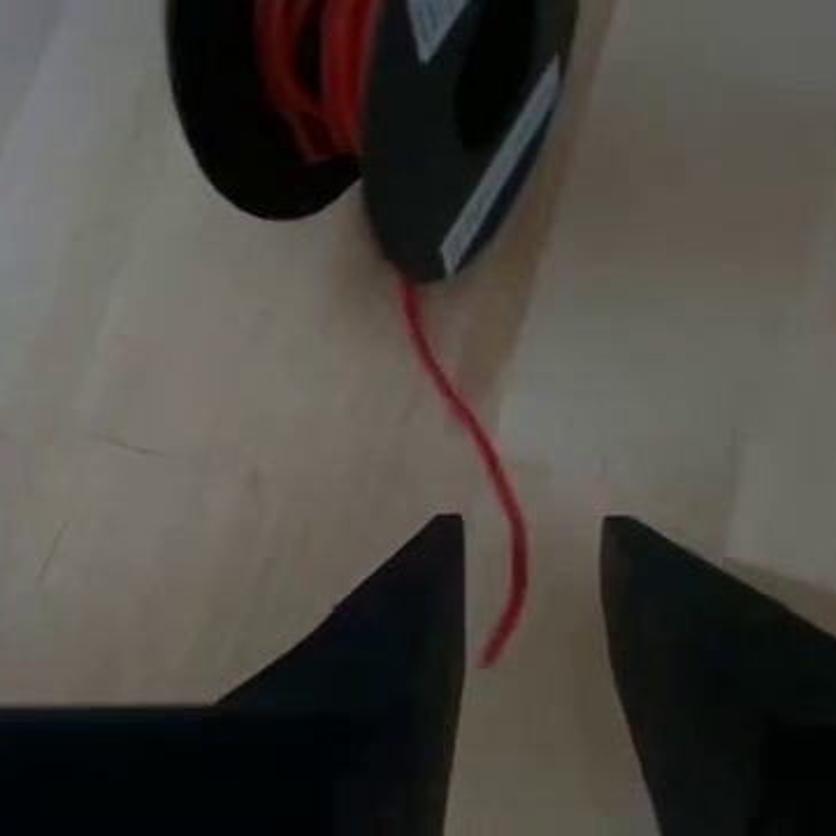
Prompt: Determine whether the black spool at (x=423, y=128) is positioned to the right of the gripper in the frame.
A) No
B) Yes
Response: A

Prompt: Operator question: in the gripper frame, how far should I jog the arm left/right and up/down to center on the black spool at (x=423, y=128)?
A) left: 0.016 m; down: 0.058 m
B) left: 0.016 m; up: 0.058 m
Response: B

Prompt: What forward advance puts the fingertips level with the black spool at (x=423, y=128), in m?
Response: 0.018 m

